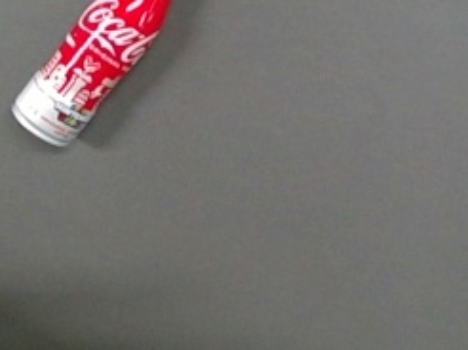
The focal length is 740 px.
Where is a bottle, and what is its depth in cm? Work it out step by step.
Location: (115, 29)
Opposite edges: (86, 12), (141, 56)
Apparent size = √((141 − 86)² + (56 − 12)²) = 70 px
Real size ≈ 5.0 cm
Depth = focal length × real size ÷ apparent size = 740 × 5.0 ÷ 70 = 52.9 cm
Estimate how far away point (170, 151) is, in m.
0.590
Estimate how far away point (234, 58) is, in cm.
57.9
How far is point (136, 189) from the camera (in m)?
0.595
